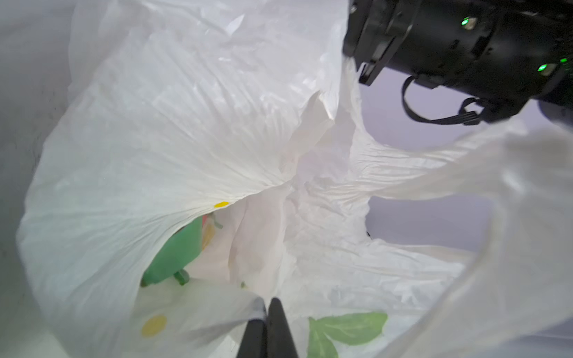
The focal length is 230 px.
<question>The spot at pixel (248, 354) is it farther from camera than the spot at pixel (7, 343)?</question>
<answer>Nope.</answer>
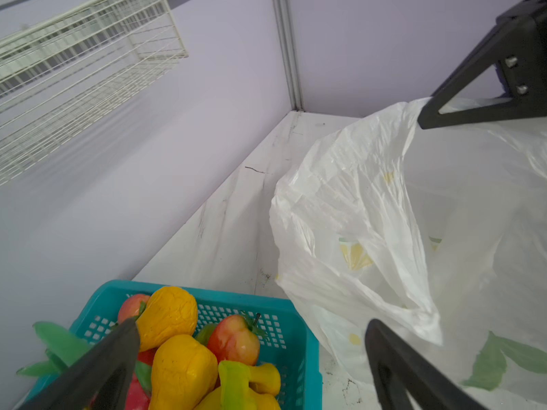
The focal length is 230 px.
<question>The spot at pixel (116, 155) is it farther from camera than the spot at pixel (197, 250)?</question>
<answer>Nope.</answer>
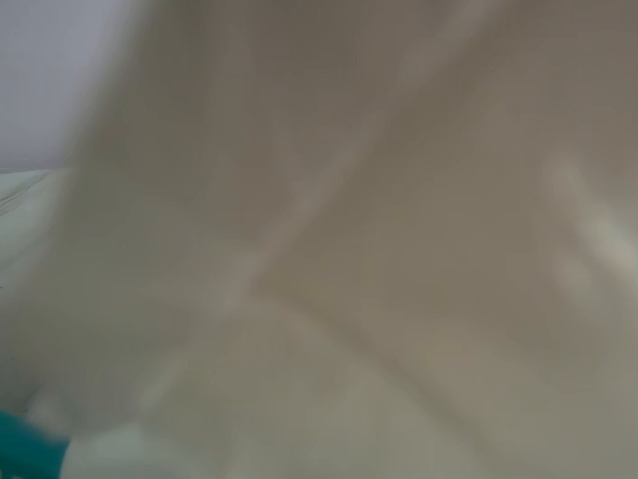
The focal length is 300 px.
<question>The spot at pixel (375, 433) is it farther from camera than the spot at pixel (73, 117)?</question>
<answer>Nope.</answer>
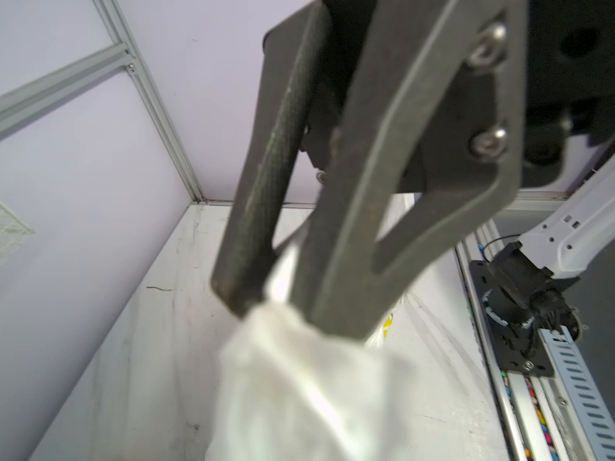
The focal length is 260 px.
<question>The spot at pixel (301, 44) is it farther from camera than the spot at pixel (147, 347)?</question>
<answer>Nope.</answer>
